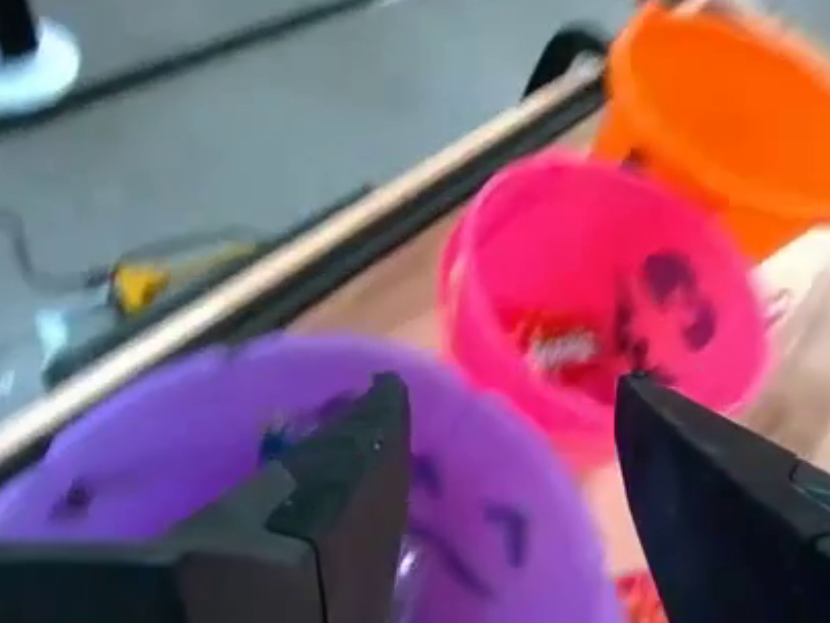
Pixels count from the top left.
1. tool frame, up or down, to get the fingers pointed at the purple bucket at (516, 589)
In the gripper frame, the vertical direction toward the purple bucket at (516, 589) is down.
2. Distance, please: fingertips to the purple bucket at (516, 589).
Measured at the fingertips, my distance to the purple bucket is 6.2 in.
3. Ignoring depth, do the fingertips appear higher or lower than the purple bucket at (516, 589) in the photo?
In the photo, the fingertips appear higher than the purple bucket at (516, 589).
